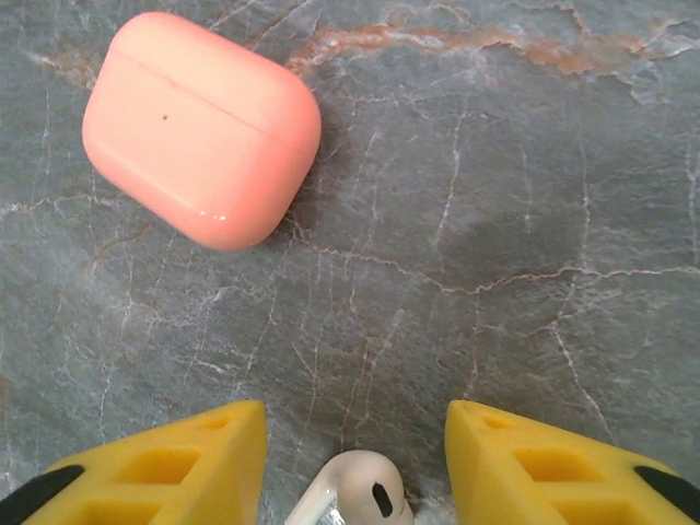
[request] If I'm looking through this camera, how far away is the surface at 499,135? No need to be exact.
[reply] About 4 inches.
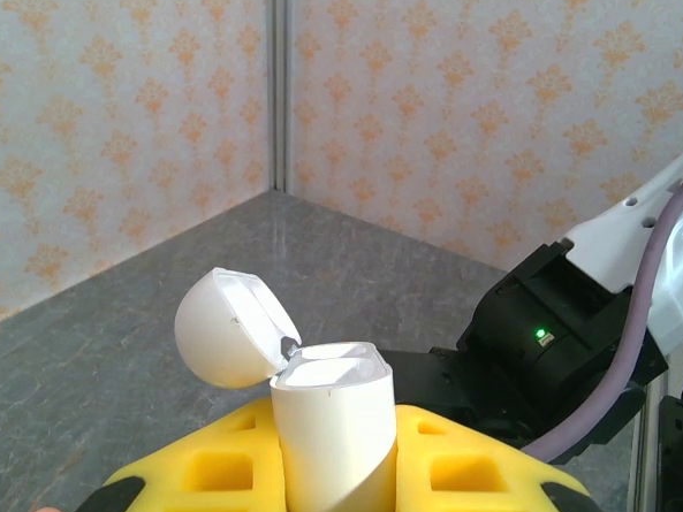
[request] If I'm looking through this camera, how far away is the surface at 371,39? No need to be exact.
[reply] About 30 inches.
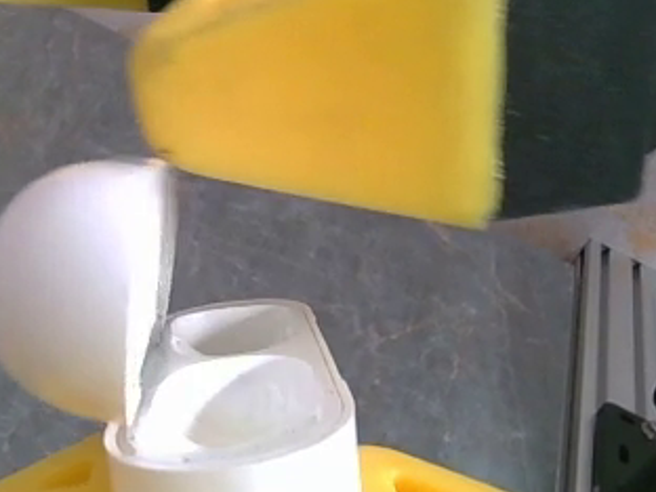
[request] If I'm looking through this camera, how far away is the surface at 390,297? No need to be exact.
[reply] About 24 inches.
